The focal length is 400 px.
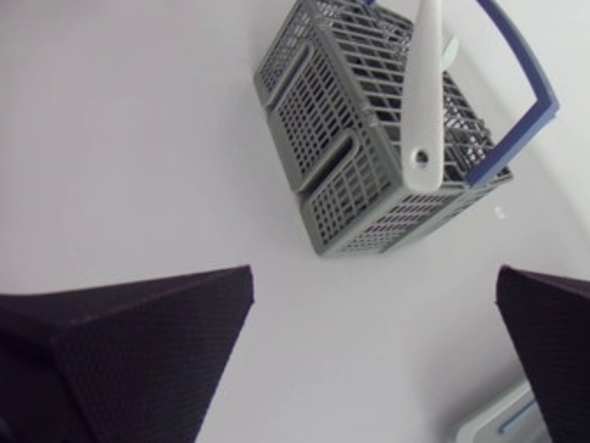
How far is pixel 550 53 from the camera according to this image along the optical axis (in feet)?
1.998

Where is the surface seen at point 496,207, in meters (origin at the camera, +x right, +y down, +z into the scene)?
(0.275, -0.015, 0.499)

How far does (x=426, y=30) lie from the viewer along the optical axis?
0.126m

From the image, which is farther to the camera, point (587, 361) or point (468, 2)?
point (468, 2)

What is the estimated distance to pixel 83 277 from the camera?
23.7 centimetres

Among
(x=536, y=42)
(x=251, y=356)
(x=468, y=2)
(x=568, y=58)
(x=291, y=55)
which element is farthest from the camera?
(x=468, y=2)

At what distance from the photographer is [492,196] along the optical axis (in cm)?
51.1

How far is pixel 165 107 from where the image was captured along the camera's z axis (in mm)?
333

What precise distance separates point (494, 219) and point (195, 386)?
498 mm

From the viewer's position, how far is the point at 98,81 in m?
0.311

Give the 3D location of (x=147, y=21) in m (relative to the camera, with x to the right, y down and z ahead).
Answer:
(-0.169, -0.205, 0.371)

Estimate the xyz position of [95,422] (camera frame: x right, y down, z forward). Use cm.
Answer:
(-3.0, 2.9, 4.7)

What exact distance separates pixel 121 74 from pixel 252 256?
205mm

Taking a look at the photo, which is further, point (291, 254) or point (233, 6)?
point (233, 6)

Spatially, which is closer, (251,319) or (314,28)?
(251,319)

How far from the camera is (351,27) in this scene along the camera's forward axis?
310 millimetres

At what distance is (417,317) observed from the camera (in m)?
0.344

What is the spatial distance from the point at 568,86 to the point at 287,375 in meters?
0.714

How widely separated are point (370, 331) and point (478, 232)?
0.746 feet

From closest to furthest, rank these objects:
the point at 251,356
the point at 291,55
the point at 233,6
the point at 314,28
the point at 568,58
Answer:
the point at 251,356 < the point at 314,28 < the point at 291,55 < the point at 233,6 < the point at 568,58

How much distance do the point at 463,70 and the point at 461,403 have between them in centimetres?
64.2

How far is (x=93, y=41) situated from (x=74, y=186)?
16.4 cm

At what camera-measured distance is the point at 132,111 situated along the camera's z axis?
31.5 centimetres
